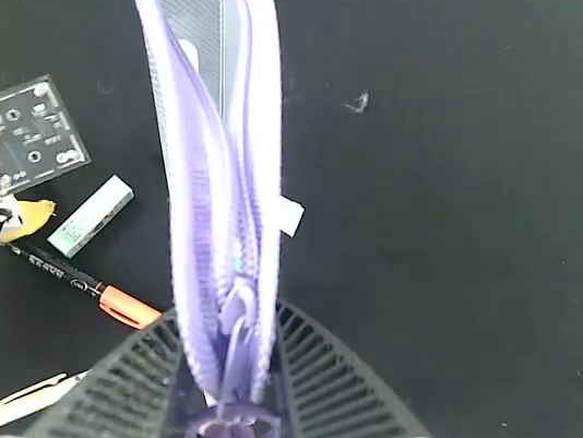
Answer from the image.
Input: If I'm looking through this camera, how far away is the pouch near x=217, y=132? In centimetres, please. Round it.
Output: About 11 centimetres.
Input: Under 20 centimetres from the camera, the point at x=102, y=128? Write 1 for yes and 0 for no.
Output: 0
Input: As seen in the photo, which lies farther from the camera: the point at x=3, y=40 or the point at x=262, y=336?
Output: The point at x=3, y=40.
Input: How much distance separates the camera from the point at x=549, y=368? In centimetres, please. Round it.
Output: About 36 centimetres.
